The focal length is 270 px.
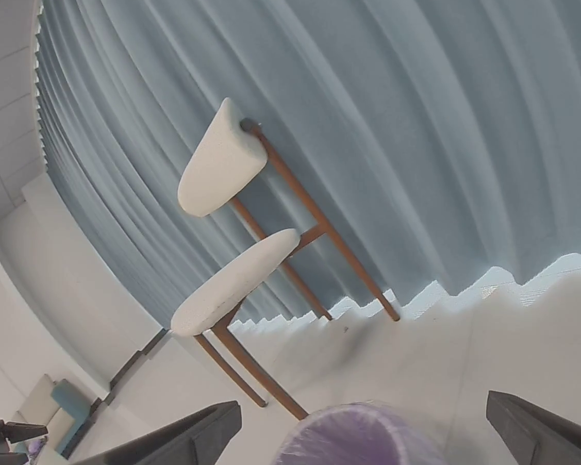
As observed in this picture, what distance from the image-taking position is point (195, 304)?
64.3 cm

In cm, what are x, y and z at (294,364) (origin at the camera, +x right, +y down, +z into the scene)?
(-0.2, 49.2, 94.5)

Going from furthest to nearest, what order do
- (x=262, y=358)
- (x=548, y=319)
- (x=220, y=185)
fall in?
(x=262, y=358)
(x=220, y=185)
(x=548, y=319)

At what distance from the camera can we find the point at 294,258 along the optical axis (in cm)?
99.2

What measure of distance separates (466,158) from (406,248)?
32.0cm

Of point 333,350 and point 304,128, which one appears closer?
point 304,128

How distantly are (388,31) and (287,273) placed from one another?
0.810 metres

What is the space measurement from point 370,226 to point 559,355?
1.842 ft

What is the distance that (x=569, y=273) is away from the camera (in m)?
0.426

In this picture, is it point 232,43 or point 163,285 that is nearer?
point 232,43

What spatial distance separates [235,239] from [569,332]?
1.127 m

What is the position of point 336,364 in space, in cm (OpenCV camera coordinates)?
(13.3, 42.3, 78.6)

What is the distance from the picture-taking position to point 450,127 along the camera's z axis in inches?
19.82

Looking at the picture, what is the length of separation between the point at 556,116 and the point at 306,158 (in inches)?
22.82

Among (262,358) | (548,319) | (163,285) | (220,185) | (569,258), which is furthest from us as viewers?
(163,285)

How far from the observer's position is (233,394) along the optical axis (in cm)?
106.2

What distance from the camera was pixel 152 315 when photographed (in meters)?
3.427

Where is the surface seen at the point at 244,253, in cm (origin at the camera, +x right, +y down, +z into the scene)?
(-13.5, 5.9, 80.1)

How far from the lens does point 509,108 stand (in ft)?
1.297

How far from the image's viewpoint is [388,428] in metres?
0.250

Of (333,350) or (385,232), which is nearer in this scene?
(385,232)

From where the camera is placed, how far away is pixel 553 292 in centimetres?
42.7

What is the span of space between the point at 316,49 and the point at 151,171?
100.0cm
